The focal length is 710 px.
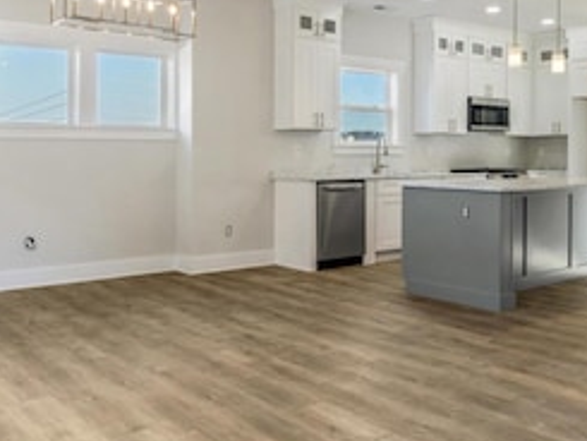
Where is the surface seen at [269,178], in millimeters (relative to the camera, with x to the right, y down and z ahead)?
(-223, -449, 7476)

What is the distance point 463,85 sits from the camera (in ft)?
28.4

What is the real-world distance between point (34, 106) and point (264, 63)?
2225 mm

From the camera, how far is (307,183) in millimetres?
7069

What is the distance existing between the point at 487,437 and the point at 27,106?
501cm

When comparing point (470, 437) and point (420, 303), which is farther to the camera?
point (420, 303)

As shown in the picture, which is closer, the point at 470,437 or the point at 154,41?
the point at 470,437

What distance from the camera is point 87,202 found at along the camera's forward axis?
6649 mm

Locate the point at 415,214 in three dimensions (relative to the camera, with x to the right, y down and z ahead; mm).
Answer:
(1009, -55, 5729)

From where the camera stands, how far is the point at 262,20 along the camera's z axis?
728 centimetres

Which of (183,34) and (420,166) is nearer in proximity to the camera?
(183,34)

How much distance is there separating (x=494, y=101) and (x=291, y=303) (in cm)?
478

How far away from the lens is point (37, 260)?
646 centimetres

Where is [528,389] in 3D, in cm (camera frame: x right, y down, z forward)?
(116, 82, 343)

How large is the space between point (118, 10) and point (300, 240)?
309 cm

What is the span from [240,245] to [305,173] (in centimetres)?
106

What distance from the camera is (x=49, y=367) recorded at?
4060 millimetres

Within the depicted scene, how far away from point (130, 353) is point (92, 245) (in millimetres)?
2625

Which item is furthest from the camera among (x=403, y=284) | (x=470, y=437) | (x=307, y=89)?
(x=307, y=89)

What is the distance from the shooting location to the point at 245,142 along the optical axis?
7.27 m

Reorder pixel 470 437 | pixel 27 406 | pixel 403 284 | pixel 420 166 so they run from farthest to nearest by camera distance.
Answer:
pixel 420 166
pixel 403 284
pixel 27 406
pixel 470 437

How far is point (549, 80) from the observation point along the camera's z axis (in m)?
9.12

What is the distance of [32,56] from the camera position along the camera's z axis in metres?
6.40
